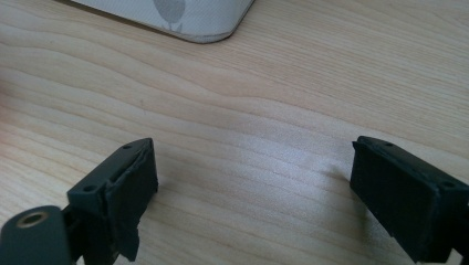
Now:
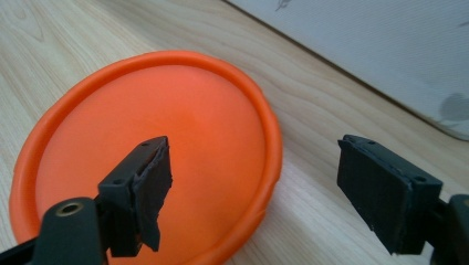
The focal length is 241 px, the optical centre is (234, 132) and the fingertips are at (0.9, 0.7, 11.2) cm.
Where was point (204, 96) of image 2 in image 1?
out of view
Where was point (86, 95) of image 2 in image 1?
out of view
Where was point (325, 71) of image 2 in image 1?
[66, 13]
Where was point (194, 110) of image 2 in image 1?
out of view
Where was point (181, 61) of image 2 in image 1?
out of view
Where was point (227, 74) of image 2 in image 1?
out of view
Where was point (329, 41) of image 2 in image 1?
out of view
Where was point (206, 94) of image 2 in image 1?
out of view
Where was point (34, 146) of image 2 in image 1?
out of view
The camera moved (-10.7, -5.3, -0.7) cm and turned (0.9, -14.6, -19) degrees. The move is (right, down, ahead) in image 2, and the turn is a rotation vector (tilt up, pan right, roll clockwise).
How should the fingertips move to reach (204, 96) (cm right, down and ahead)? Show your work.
In image 1: out of view, so can't triangulate
Depth by eye ≈ 16.9 cm
Right of the camera = (x - centre x) * depth / focal length = (204 - 234) * 16.9 / 241 = -2.1 cm
Down from the camera = (y - centre y) * depth / focal length = (96 - 132) * 16.9 / 241 = -2.5 cm
From the fingertips = (right, down, depth) - fingertips = (-2.1, -2.5, 16.9) - (0.9, 0.7, 11.2) = (-3.0, -3.2, 5.7) cm
If I closed now, would that point be between the fingertips? no
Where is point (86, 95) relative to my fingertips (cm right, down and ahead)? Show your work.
In image 1: out of view, so can't triangulate
Depth by eye ≈ 17.5 cm
Right of the camera = (x - centre x) * depth / focal length = (86 - 234) * 17.5 / 241 = -10.7 cm
Down from the camera = (y - centre y) * depth / focal length = (95 - 132) * 17.5 / 241 = -2.7 cm
From the fingertips = (right, down, depth) - fingertips = (-10.7, -2.7, 17.5) - (0.9, 0.7, 11.2) = (-11.6, -3.4, 6.3) cm
If I closed now, would that point be between the fingertips? no
